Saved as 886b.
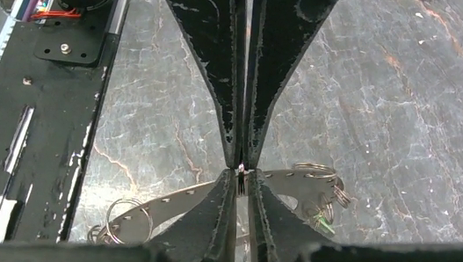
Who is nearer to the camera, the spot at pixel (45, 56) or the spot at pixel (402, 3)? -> The spot at pixel (45, 56).
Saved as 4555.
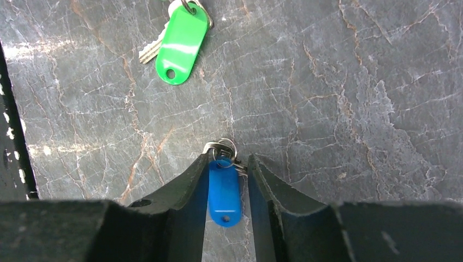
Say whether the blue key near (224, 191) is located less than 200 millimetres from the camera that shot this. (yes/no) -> Yes.
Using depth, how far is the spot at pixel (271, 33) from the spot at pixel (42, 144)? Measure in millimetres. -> 181 millimetres.
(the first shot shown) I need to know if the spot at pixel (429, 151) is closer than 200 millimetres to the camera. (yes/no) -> No.
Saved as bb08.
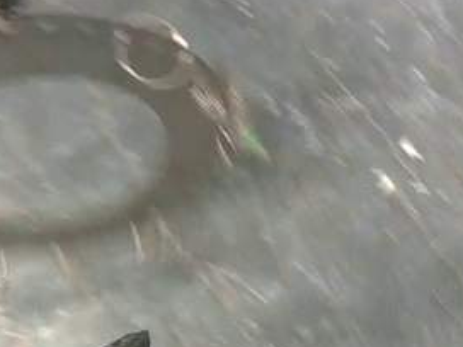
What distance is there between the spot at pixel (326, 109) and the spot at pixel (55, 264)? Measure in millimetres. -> 158 millimetres.
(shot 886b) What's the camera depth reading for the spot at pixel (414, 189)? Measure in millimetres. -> 394 millimetres.
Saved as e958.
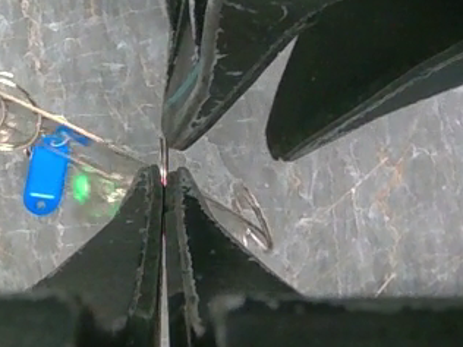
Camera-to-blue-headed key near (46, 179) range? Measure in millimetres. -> 373 millimetres.
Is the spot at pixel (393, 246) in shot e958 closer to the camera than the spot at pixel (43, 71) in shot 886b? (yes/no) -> No.
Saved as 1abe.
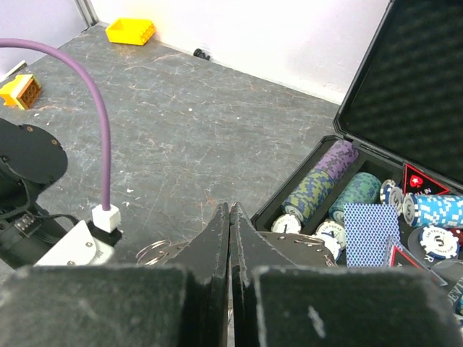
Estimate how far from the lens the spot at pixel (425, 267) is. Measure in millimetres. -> 331 millimetres.
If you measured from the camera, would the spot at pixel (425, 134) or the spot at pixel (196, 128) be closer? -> The spot at pixel (425, 134).
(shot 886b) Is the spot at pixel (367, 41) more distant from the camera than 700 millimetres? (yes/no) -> No.
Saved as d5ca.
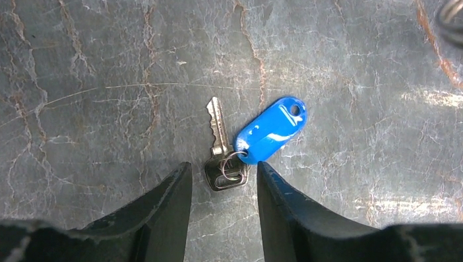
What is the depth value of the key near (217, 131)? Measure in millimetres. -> 160 millimetres.
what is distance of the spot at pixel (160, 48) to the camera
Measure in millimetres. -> 147 millimetres.
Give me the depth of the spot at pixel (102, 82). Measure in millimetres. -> 142 millimetres.
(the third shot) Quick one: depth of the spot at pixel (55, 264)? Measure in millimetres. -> 365 millimetres.
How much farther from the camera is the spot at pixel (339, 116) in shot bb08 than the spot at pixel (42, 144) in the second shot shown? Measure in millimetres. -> 221 millimetres.
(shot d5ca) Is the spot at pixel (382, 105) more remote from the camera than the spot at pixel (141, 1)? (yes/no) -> Yes.
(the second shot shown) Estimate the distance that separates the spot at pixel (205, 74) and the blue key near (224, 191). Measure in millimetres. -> 74 millimetres.
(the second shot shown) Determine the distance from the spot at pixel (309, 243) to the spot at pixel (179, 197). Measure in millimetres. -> 49 millimetres.
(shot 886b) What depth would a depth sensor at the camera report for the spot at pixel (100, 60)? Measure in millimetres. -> 435 millimetres.
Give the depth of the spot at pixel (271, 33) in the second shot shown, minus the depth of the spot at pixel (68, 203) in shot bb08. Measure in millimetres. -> -240 millimetres.
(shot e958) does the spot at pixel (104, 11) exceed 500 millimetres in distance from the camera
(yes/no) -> No.
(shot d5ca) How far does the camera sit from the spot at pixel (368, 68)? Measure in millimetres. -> 179 millimetres.
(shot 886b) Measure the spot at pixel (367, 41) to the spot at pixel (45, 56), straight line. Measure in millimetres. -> 382 millimetres.
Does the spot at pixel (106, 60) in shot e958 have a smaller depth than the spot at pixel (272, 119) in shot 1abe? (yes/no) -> Yes.
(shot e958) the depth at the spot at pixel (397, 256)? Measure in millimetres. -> 492 millimetres.
